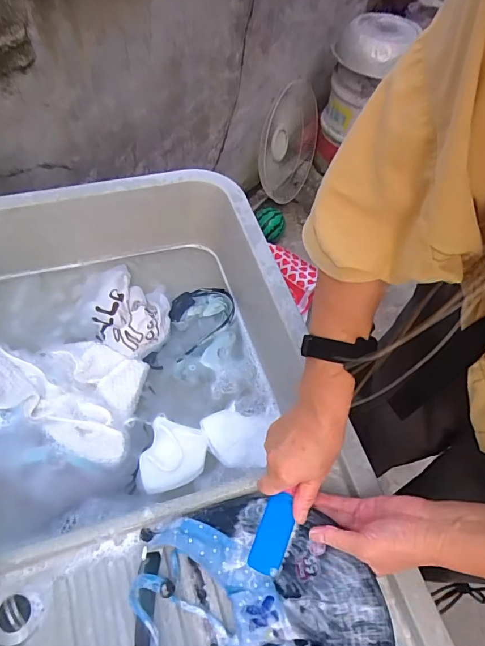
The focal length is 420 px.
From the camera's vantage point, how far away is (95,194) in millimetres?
700

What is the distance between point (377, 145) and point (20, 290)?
66.3 centimetres

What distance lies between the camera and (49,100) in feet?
2.974

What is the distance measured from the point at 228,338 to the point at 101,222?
0.304 metres

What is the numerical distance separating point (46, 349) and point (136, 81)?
0.808 metres

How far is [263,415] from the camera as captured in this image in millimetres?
655

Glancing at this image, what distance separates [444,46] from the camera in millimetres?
262

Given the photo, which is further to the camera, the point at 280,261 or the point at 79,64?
the point at 280,261

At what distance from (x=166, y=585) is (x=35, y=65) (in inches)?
36.97

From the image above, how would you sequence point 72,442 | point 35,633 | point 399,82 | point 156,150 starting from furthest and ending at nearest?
point 156,150 > point 72,442 > point 35,633 > point 399,82

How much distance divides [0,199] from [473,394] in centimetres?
69.4

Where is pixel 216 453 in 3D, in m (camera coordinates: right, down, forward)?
(-0.040, 0.196, 0.614)

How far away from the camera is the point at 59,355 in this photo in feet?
2.216

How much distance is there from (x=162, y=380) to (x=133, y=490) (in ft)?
0.585

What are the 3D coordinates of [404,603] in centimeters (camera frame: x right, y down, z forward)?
(16.5, 28.9, 42.1)

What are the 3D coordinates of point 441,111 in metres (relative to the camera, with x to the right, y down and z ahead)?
(0.116, -0.124, 0.270)

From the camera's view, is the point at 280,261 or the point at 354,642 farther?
the point at 280,261

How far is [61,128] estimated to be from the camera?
970 mm

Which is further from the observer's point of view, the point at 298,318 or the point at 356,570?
the point at 298,318

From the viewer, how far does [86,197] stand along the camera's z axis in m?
0.696

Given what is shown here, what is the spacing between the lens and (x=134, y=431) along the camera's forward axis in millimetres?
619

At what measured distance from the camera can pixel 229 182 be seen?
747mm

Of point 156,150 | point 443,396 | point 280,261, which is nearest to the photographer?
point 443,396
